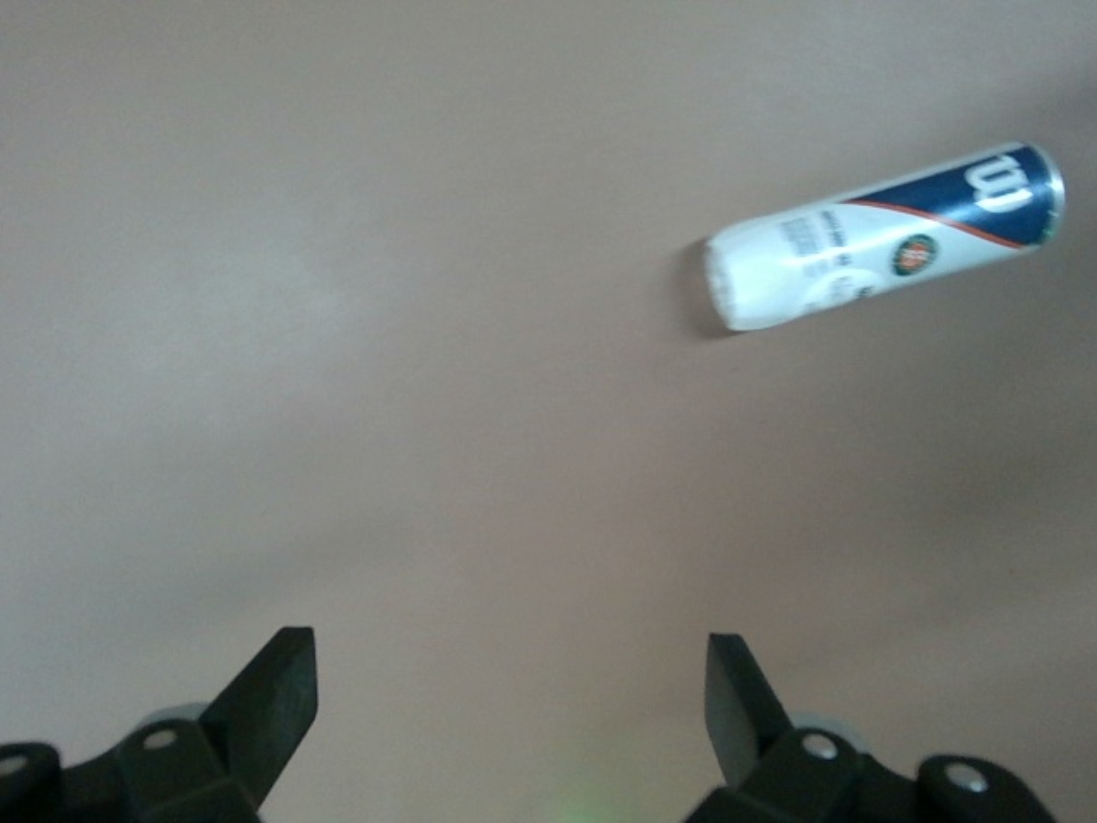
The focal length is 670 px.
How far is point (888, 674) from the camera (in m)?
0.59
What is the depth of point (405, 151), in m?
0.48
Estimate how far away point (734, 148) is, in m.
0.48
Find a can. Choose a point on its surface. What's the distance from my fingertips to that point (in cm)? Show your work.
Where the fingertips would meet: at (512, 669), depth ≈ 16.4 cm
Can: at (988, 206), depth ≈ 41.8 cm
Forward = object depth − fingertip depth = 41.8 − 16.4 = 25.4 cm
Right of the fingertips ≈ 28.6 cm
Down from the fingertips ≈ -19.7 cm
Distance = √(forward² + right² + down²) = √(25.4² + 28.6² + (-19.7)²) = 43.0 cm
